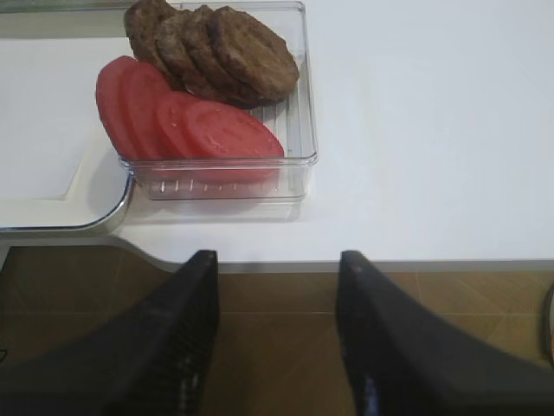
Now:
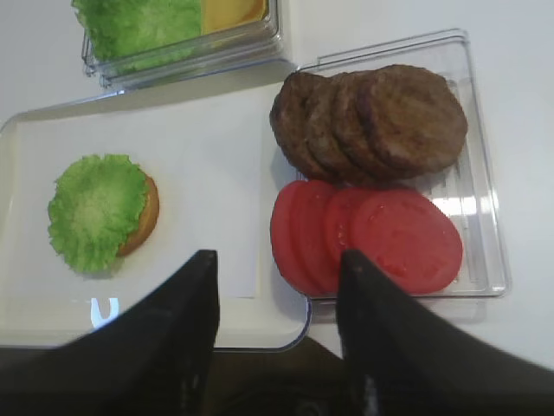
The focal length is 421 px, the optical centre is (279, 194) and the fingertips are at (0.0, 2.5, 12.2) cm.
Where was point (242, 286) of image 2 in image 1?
[53, 187]
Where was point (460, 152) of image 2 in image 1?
[291, 93]
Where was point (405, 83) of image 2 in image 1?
[252, 27]
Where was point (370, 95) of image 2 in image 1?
[220, 14]
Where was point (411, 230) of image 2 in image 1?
[241, 134]
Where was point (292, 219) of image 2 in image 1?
[122, 79]
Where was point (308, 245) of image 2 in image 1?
[136, 107]
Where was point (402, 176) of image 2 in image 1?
[239, 92]
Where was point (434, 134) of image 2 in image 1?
[271, 67]
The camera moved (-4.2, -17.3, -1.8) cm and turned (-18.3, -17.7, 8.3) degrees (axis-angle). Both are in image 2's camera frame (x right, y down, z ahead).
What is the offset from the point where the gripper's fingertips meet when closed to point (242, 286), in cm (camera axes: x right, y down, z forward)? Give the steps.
In image 1: (53, 187)
Lens distortion: small
Without the rotation = (53, 187) rotated by (18.3, 17.7, -8.3) degrees = (187, 77)
Parallax in y = 77 − 286 = -209 px
Pixels from centre = 77 − 194 = -117 px
Depth = (focal length × move down − pixels from centre × move ahead) ÷ parallax = (421 × (-17.3) − (-117) × (-1.8)) ÷ (-209) = (-7283.3 − 210.6) ÷ (-209) = -7493.9 ÷ (-209) = 35.9 cm
Right of the camera = (x − centre x) × depth ÷ focal length = (242 − 279) × 35.9 ÷ 421 = -3.2 cm
Down from the camera = (y − centre y) × depth ÷ focal length = (286 − 194) × 35.9 ÷ 421 = 7.8 cm
Offset = (right, down, depth) − fingertips = (-3.2, 7.8, 35.9) − (0.0, 2.5, 12.2) = (-3.2, 5.3, 23.7) cm
Between the fingers? no
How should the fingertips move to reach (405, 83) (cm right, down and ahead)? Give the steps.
In image 1: (252, 27)
Lens distortion: small
Without the rotation = (252, 27) rotated by (18.3, 17.7, -8.3) degrees = (352, -168)
Parallax in y = -168 − 83 = -251 px
Pixels from centre = -168 − 194 = -362 px
Depth = (focal length × move down − pixels from centre × move ahead) ÷ parallax = (421 × (-17.3) − (-362) × (-1.8)) ÷ (-251) = (-7283.3 − 651.6) ÷ (-251) = -7934.9 ÷ (-251) = 31.6 cm
Right of the camera = (x − centre x) × depth ÷ focal length = (405 − 279) × 31.6 ÷ 421 = 9.5 cm
Down from the camera = (y − centre y) × depth ÷ focal length = (83 − 194) × 31.6 ÷ 421 = -8.3 cm
Offset = (right, down, depth) − fingertips = (9.5, -8.3, 31.6) − (0.0, 2.5, 12.2) = (9.5, -10.8, 19.4) cm
Between the fingers? no
